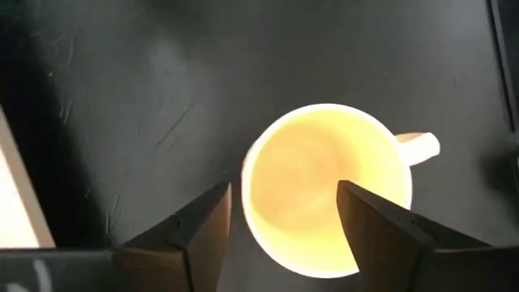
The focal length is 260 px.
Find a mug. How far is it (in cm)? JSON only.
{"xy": [327, 145], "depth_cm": 21.3}
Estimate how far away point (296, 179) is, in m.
0.22
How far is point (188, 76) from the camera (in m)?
0.21
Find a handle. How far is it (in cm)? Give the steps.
Position in the image: (418, 143)
Opposite edges: (415, 133), (423, 161)
Size in the image = √((423 - 415)² + (161 - 133)²) = 29 px
Real size ≈ 1.7 cm
Distance from the camera = focal length × real size / size in the image = 260 × 1.7 / 29 = 15.2 cm
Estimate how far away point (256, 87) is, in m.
0.22
